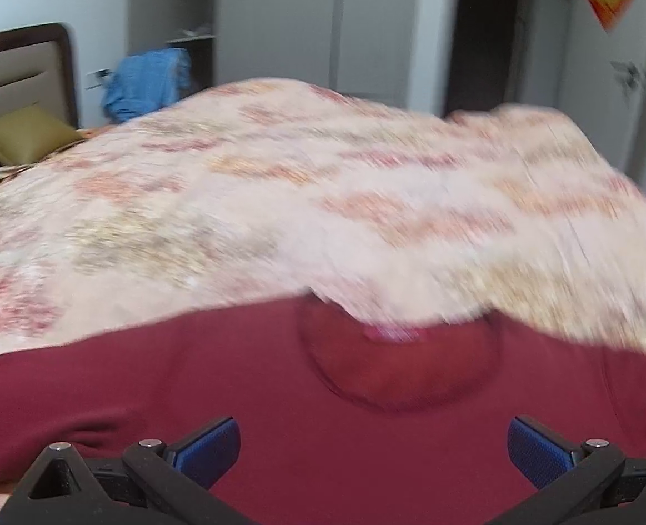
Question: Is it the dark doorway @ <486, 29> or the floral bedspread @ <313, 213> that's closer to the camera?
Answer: The floral bedspread

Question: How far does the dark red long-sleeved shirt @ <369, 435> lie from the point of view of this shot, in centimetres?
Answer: 24.3 centimetres

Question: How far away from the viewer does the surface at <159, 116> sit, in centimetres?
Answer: 121.6 centimetres

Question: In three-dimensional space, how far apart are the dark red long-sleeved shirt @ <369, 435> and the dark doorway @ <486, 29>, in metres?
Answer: 4.254 metres

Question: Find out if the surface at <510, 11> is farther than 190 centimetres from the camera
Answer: Yes

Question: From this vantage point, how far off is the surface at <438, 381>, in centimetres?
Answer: 28.7 centimetres

